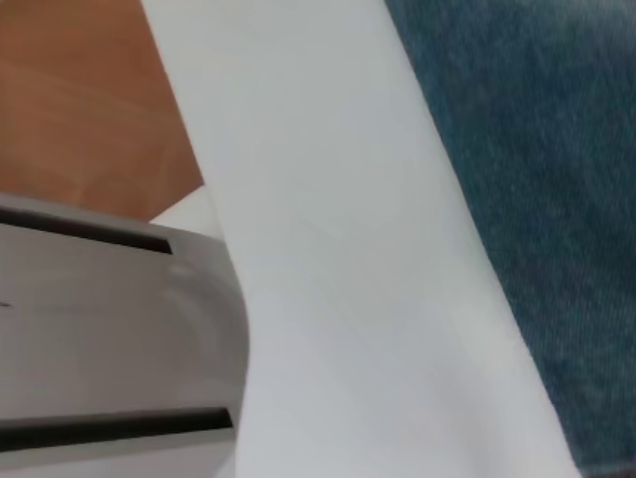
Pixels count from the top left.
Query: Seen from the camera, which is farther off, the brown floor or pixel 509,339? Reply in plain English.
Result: From the camera's viewpoint, the farther of the brown floor and pixel 509,339 is the brown floor.
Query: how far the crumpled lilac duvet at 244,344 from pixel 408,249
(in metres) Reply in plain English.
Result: I can't tell, because I don't see any crumpled lilac duvet.
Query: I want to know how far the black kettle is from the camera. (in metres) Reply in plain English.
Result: I don't see a black kettle.
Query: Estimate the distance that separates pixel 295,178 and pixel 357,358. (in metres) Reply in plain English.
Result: The distance from pixel 295,178 to pixel 357,358 is 0.059 metres.
